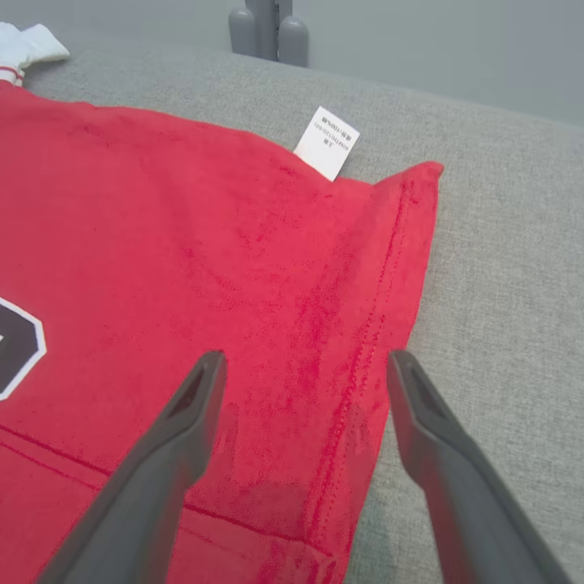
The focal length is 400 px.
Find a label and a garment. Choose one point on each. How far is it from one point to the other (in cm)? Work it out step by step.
Label: at (328, 139), depth ~ 19.9 cm
Garment: at (40, 244), depth ~ 17.9 cm
Offset across the image ~ 14.3 cm
Depth offset = 19.9 - 17.9 = 2.0 cm
Total distance = sqrt(offset across the image**2 + depth offset**2) = sqrt(14.3**2 + 2.0**2) = 14.4 cm
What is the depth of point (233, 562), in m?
0.124
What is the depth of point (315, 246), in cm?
18.3
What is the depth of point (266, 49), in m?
0.546
